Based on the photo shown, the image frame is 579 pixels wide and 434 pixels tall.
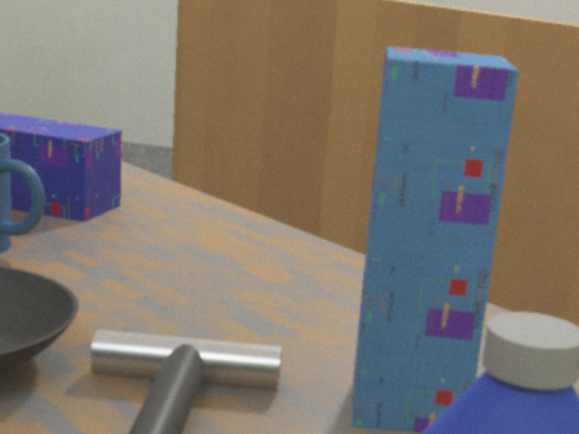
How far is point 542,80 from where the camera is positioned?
1.13 meters

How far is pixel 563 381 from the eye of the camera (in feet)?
0.97

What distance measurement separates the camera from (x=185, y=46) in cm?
163.1

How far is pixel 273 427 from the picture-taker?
55.5 cm

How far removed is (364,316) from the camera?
54.3cm

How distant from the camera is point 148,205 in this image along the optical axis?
0.98 m

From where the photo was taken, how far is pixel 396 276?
536 mm

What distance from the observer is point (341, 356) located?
0.66 metres

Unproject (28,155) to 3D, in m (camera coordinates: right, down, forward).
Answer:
(-0.231, -0.054, 0.917)

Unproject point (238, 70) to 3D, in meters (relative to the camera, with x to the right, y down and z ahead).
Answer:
(-0.076, -0.219, 1.537)

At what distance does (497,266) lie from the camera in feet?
3.96

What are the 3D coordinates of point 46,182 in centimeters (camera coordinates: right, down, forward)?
(-21.6, -3.1, 91.7)
